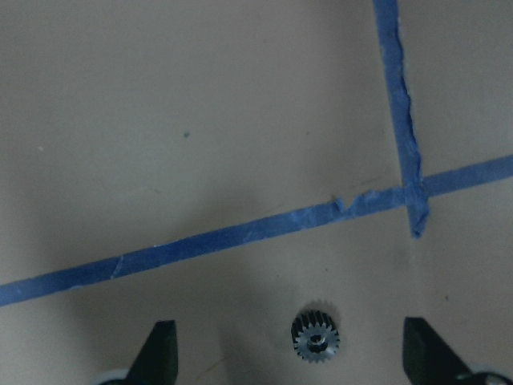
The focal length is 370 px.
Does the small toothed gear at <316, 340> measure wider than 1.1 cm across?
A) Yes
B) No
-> A)
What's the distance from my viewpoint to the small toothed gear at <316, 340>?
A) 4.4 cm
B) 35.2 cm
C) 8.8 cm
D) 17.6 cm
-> D)
